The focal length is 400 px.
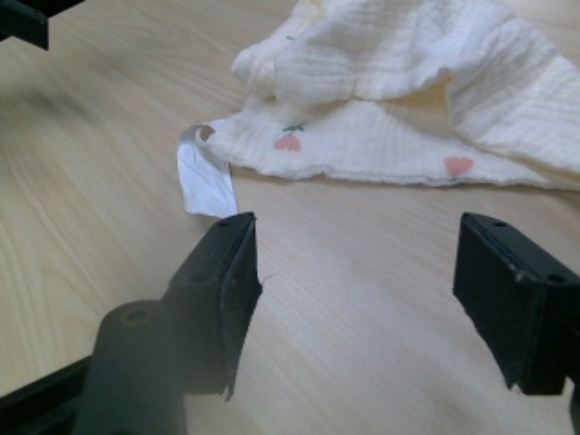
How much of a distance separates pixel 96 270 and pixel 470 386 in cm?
18.2

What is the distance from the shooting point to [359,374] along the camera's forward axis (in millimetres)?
143

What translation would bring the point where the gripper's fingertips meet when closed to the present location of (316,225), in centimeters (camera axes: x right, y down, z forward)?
(-0.5, -0.2, 8.1)

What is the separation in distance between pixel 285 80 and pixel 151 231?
4.38 inches

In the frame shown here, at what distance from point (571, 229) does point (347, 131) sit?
124mm

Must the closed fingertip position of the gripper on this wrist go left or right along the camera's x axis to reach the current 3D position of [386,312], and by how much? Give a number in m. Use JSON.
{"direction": "right", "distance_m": 0.021}

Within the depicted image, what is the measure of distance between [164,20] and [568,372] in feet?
1.45

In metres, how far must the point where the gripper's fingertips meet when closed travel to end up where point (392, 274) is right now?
0.06

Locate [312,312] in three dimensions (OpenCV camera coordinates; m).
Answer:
(0.010, 0.040, 0.164)

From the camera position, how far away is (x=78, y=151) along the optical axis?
11.28 inches

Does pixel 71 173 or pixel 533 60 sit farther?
pixel 71 173

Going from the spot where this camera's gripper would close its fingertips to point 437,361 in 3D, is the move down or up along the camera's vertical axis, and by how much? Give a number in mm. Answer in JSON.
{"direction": "down", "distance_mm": 46}

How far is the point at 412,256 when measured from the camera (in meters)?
0.17

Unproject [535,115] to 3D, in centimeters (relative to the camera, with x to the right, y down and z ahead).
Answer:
(12.5, -5.2, 18.9)

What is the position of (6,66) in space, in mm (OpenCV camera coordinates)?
(-287, -154, 423)

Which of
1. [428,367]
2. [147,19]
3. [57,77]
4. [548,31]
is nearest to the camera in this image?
[428,367]

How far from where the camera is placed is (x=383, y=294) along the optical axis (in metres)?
0.16

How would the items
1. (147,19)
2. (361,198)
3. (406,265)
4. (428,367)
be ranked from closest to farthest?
(428,367)
(406,265)
(361,198)
(147,19)

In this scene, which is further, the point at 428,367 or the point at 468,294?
the point at 428,367

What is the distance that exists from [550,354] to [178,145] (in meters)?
0.21

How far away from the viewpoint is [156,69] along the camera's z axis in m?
0.34

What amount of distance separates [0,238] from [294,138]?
7.25 inches

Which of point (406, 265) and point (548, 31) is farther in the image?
point (548, 31)

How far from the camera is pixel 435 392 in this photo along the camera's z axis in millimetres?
133

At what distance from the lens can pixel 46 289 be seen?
0.693ft

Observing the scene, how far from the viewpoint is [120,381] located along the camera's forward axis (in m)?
0.05

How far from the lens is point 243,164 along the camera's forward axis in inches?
8.81
